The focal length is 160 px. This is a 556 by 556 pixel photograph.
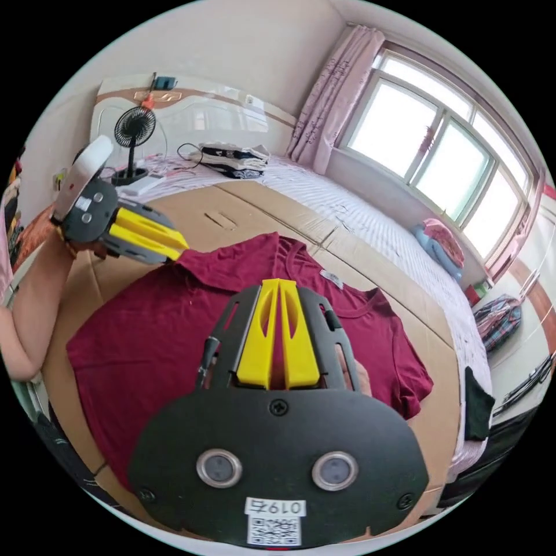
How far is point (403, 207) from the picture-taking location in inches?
83.12

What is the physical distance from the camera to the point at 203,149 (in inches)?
39.86

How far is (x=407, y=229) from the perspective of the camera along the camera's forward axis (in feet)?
7.054

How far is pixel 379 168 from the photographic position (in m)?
2.019

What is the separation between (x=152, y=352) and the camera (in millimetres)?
245

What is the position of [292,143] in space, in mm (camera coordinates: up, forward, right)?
(2404, 2226, 260)

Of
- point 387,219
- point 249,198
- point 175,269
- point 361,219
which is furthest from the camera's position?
point 387,219

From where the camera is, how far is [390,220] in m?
1.961

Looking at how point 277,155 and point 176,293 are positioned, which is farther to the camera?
point 277,155

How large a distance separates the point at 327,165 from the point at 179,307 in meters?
3.117

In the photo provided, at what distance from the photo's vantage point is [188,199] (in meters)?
0.654

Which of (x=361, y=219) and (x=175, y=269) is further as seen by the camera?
(x=361, y=219)

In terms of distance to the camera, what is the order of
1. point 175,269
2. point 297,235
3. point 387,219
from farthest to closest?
1. point 387,219
2. point 297,235
3. point 175,269

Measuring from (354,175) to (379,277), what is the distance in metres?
2.524

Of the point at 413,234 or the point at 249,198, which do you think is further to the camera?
the point at 413,234

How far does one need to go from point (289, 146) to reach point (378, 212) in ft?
6.119

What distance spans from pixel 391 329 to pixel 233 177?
52.47 inches

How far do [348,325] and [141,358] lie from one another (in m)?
0.510

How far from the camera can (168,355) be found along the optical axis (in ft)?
0.823

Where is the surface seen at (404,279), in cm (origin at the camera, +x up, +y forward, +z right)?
(1.5, 79.3, 75.1)

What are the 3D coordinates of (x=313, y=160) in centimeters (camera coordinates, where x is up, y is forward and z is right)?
(211.2, 235.1, 62.6)

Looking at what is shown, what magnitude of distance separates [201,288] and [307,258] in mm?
383

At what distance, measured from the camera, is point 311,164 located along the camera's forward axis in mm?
2401
